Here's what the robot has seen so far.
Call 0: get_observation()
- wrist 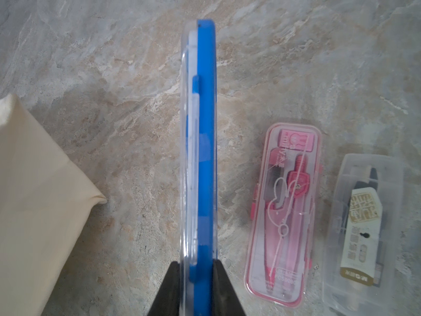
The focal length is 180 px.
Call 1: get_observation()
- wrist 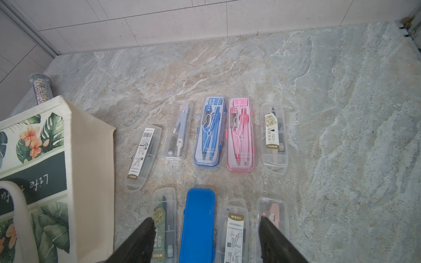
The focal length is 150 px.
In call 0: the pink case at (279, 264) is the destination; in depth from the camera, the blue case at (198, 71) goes farther
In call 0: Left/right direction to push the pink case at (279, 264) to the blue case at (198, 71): left.
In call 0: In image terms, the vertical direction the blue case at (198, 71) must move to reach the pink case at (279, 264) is down.
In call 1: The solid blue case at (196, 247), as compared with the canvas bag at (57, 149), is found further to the right in the image.
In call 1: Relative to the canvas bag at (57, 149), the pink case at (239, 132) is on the right in the image.
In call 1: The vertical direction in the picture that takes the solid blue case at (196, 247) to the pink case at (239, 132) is up.
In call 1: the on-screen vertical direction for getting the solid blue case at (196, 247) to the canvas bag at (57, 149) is up
